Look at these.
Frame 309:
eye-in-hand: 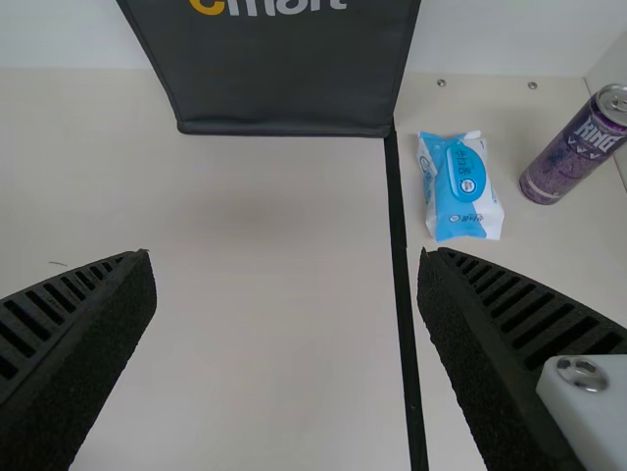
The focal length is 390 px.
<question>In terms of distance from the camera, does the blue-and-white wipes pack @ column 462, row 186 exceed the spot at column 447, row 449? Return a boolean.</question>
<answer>true</answer>
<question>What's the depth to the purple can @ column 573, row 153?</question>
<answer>41.1 centimeters</answer>
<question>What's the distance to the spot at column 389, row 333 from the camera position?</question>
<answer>42.6 centimeters</answer>
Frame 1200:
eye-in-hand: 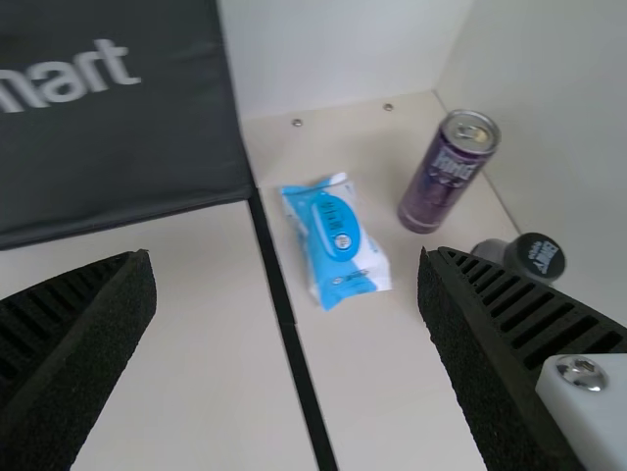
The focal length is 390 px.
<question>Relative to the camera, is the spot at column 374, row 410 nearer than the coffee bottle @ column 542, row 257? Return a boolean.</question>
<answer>false</answer>
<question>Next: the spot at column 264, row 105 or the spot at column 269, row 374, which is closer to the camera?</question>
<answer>the spot at column 269, row 374</answer>
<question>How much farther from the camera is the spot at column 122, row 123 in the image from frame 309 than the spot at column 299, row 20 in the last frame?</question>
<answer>10.7 centimeters</answer>
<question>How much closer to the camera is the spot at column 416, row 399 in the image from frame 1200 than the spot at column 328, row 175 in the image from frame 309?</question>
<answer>12.6 centimeters</answer>
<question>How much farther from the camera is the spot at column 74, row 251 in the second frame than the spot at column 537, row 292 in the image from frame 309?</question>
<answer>34.0 centimeters</answer>
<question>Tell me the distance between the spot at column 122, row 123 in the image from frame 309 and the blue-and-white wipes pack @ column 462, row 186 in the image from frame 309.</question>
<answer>46.5 centimeters</answer>
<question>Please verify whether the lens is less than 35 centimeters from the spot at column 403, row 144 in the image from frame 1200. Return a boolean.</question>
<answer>false</answer>
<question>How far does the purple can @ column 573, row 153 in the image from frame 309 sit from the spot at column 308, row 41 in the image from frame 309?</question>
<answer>30.9 centimeters</answer>
